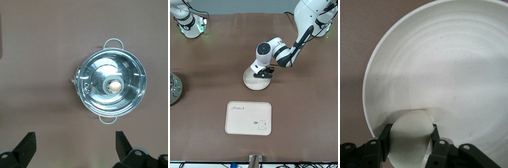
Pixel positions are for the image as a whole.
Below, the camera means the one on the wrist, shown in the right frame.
- estimated depth of pixel 396,146: 5.0 inches
- pixel 378,135 ↔ the pale oval bun located at 410,138 distance: 1.6 inches
- pixel 341,98 to the pale oval bun located at 410,138 depth separation: 1.4 inches
- depth at pixel 480,19: 5.1 inches
- pixel 378,135 distance to camera: 5.7 inches
- farther item, pixel 391,51 vs pixel 460,133: pixel 460,133
- pixel 350,105 depth from viewpoint: 6.5 inches
- direct distance pixel 391,51–pixel 460,133: 4.9 inches
